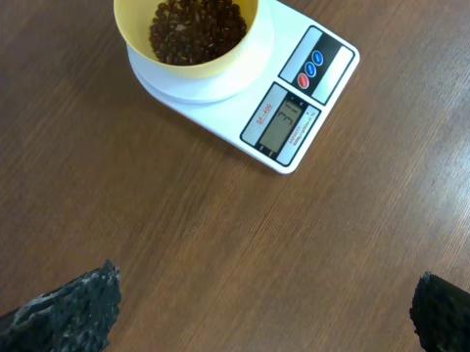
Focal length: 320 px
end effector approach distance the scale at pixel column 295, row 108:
24 cm
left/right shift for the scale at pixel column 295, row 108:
2 cm to the right
